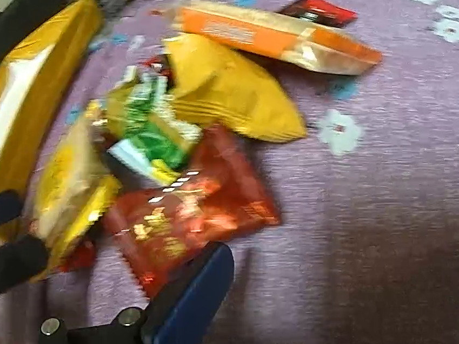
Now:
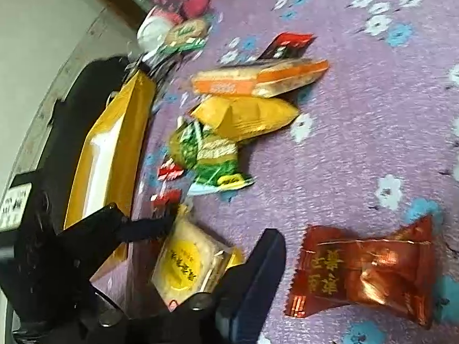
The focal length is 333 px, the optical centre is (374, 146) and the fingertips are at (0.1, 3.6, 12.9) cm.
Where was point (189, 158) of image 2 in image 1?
[134, 130]
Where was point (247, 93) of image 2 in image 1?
[274, 54]
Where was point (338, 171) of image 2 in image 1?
[415, 221]
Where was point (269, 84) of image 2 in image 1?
[321, 50]
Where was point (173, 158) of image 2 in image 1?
[109, 123]
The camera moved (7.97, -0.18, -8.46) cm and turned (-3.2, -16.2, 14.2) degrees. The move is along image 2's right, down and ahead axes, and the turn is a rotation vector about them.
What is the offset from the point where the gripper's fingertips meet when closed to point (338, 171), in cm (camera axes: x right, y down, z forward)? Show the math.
Match in image 1: (415, 221)
Lens distortion: small
Without the rotation = (415, 221) rotated by (3.2, 16.2, -14.2) degrees = (532, 182)
Parallax in x = 532 - 338 = 194 px
Pixels from centre = 532 - 374 = 158 px
Depth = (focal length * move right - pixels from centre * move ahead) / parallax = (333 * 7.97 - 158 * (-8.46)) / 194 = (2654.01 - (-1336.68)) / 194 = 3990.69 / 194 = 20.6 cm
Right of the camera = (x - centre x) * depth / focal length = (338 - 374) * 20.6 / 333 = -2.2 cm
Down from the camera = (y - centre y) * depth / focal length = (171 - 146) * 20.6 / 333 = 1.5 cm
Offset = (right, down, depth) - fingertips = (-2.2, 1.5, 20.6) - (0.1, 3.6, 12.9) = (-2.3, -2.1, 7.7) cm
Between the fingers? no
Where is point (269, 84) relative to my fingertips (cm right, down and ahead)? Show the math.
Match in image 1: (321, 50)
Lens distortion: small
Without the rotation = (321, 50) rotated by (3.2, 16.2, -14.2) degrees = (390, 36)
Parallax in x = 390 - 269 = 121 px
Pixels from centre = 390 - 374 = 16 px
Depth = (focal length * move right - pixels from centre * move ahead) / parallax = (333 * 7.97 - 16 * (-8.46)) / 121 = (2654.01 - (-135.36)) / 121 = 2789.37 / 121 = 23.1 cm
Right of the camera: about -7.6 cm
Down from the camera: about -4.5 cm
Offset = (right, down, depth) - fingertips = (-7.6, -4.5, 23.1) - (0.1, 3.6, 12.9) = (-7.7, -8.1, 10.2) cm
Between the fingers? no
